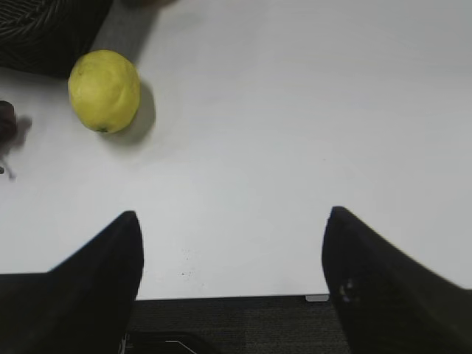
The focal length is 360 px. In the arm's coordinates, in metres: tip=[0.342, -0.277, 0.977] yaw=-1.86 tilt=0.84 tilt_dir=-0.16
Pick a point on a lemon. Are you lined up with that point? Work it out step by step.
Lemon: pixel (104, 89)
Spot straight below the gripper: (265, 286)
Gap right in the image ≈ -0.133 m
Gap up in the image ≈ 0.166 m
Image right, in the arm's axes = (cos(yaw), sin(yaw)) = (cos(-1.86), sin(-1.86)) = (-0.285, -0.958)
Image up, in the arm's axes = (-sin(yaw), cos(yaw)) = (0.958, -0.285)
Move = gap right * image right + gap up * image up = -0.133 * (-0.285, -0.958) + 0.166 * (0.958, -0.285) = (0.197, 0.080) m
Target = tip + move = (0.342, -0.277) + (0.197, 0.080) = (0.539, -0.197) m
Distance to move = sqrt(0.197^2 + 0.080^2) = 0.213 m
Lined up (within 0.02 m)? 0.213 >= 0.02, so no
